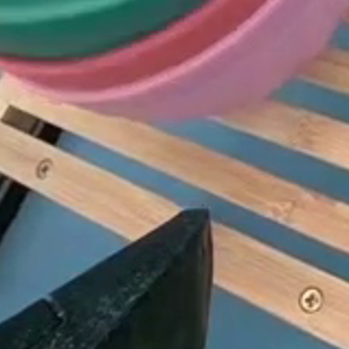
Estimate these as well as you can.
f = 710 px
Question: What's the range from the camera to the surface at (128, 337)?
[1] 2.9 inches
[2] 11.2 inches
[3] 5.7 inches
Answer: [1] 2.9 inches

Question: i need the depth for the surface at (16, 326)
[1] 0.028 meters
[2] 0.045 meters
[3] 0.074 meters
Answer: [3] 0.074 meters

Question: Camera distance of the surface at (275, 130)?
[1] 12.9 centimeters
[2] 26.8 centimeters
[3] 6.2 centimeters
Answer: [2] 26.8 centimeters

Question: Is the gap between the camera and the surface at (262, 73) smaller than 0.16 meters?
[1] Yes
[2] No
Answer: [2] No

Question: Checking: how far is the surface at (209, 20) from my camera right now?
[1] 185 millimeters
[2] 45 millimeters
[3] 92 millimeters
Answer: [1] 185 millimeters

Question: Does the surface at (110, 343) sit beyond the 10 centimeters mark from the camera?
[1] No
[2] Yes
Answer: [1] No

